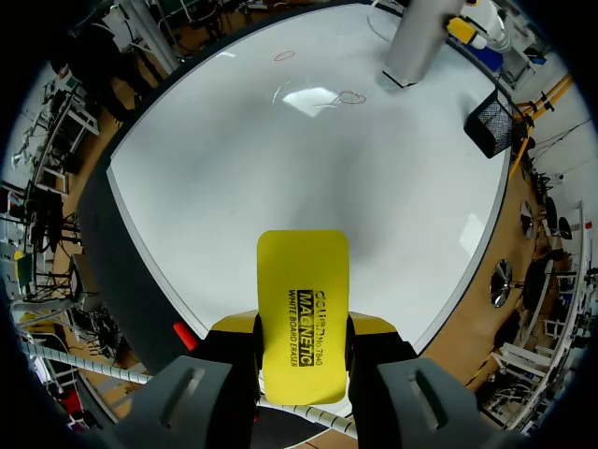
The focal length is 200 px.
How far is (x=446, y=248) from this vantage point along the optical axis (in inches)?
7.54

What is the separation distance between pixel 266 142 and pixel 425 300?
262 mm

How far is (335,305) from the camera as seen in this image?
9.7cm

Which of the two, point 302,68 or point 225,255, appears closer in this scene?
point 225,255

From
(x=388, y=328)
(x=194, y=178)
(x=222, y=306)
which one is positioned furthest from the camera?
(x=194, y=178)

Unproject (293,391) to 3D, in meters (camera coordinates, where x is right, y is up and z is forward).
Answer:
(-0.006, -0.091, 0.083)

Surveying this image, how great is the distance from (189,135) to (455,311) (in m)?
0.44

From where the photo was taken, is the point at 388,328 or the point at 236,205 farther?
the point at 236,205

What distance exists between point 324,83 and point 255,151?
5.78 inches

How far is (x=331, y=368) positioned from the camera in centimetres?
8.7

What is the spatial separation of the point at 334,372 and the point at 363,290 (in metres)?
0.11

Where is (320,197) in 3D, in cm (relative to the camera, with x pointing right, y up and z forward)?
(1.7, 3.2, 20.4)

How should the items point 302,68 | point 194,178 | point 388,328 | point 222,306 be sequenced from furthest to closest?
1. point 302,68
2. point 194,178
3. point 222,306
4. point 388,328

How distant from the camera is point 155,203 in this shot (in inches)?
8.32

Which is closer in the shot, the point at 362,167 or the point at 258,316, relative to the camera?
the point at 258,316

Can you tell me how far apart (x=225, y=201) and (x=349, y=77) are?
0.839 ft

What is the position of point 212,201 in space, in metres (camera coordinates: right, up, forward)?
(-0.105, 0.031, 0.208)

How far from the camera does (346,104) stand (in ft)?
0.72

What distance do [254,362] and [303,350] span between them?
0.03 meters

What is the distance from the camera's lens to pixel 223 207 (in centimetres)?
20.6

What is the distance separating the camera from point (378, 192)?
203 millimetres

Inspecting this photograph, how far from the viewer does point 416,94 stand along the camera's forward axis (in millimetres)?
224

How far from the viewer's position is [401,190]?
202mm
